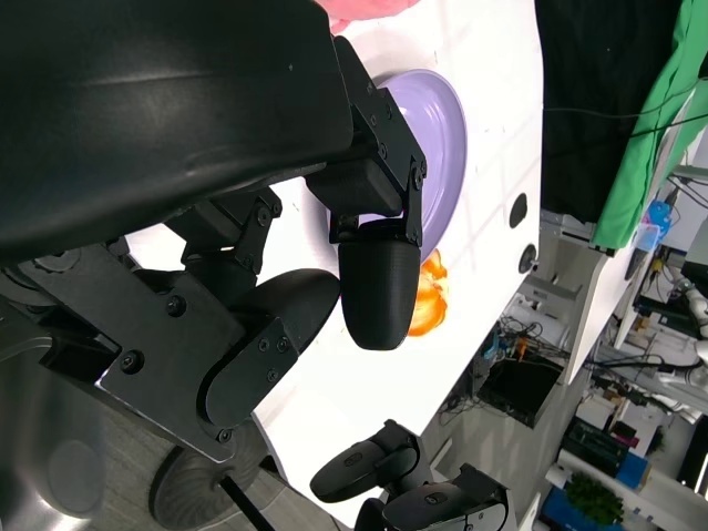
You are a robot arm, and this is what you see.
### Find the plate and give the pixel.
<438, 144>

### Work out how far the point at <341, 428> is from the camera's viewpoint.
52.3 centimetres.

